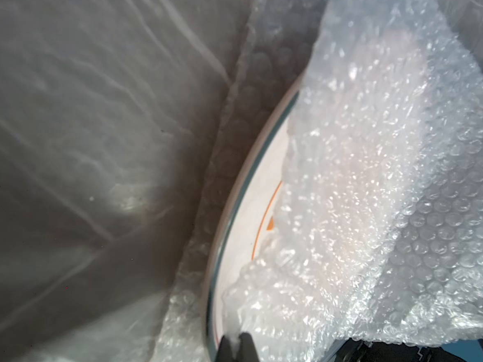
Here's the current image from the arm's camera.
<question>how far forward must the claw go to be level with the bubble wrap near <446, 186>
Answer in centimetres. Return JSON.</question>
<answer>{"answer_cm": 10.3}</answer>
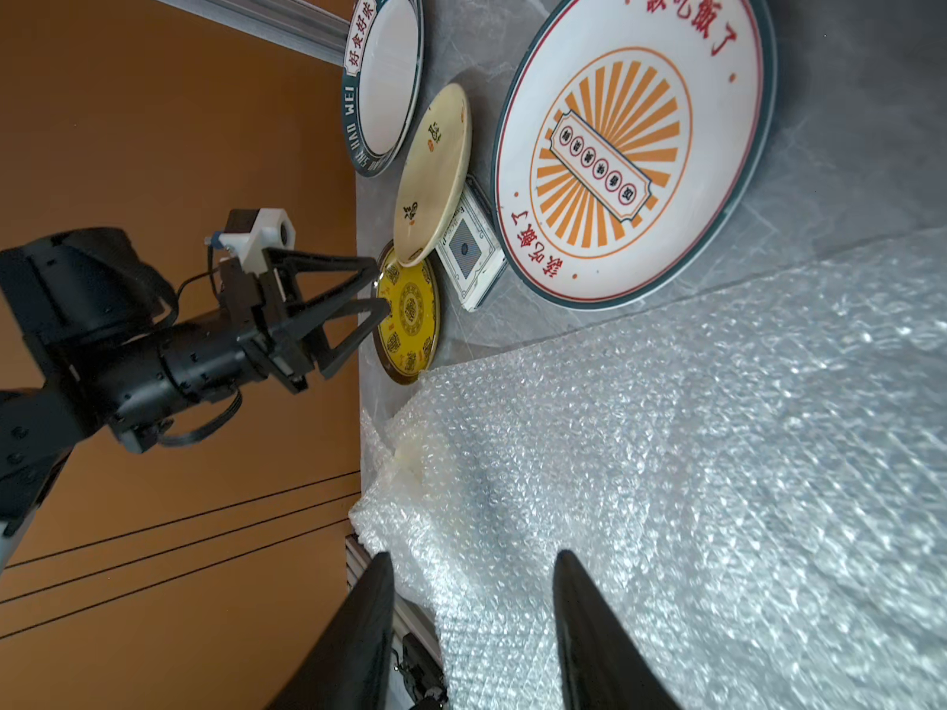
<question>how far forward must the claw go to be level with the cream plate near <428, 186>
Answer in centimetres. Return JSON.</question>
<answer>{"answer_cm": 34.4}</answer>
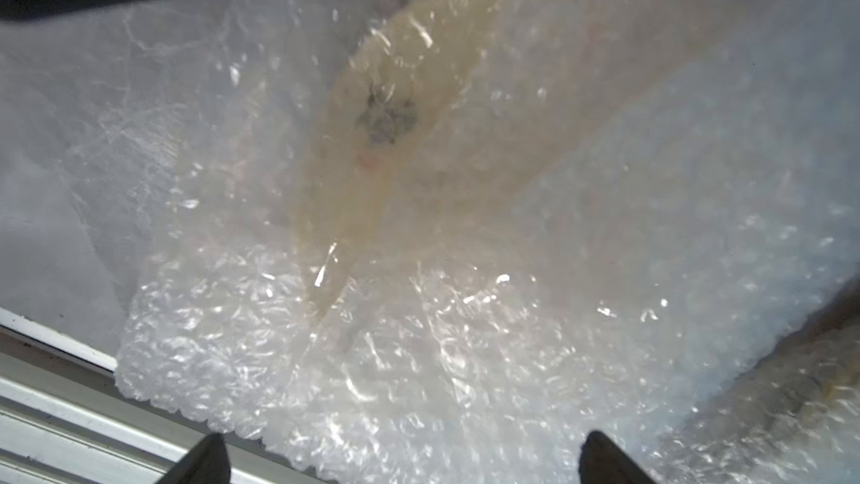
<question>how far forward must the claw go to be level with the close bubble wrap near <547, 159>
Answer in centimetres. Return JSON.</question>
<answer>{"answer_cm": 7.6}</answer>
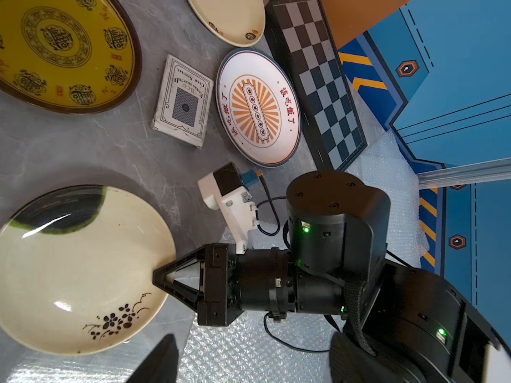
<question>how far forward must the claw go to be level with the round cream ceramic plate near <79, 250>
Answer in centimetres. Return JSON.</question>
<answer>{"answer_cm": 13.5}</answer>
